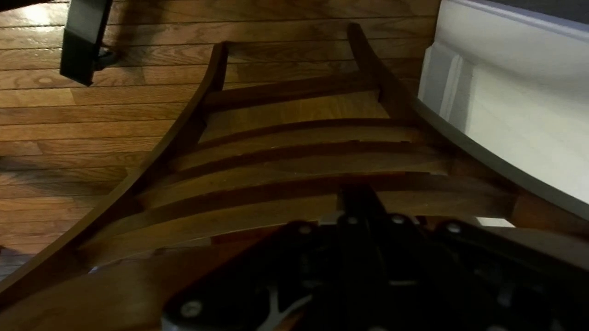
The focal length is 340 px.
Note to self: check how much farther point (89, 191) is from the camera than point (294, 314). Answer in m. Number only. 1.137
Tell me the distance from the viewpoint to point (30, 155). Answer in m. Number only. 1.156
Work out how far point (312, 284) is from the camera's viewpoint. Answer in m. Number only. 0.123
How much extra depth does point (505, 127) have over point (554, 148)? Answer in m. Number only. 0.121
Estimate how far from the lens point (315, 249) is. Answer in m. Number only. 0.118
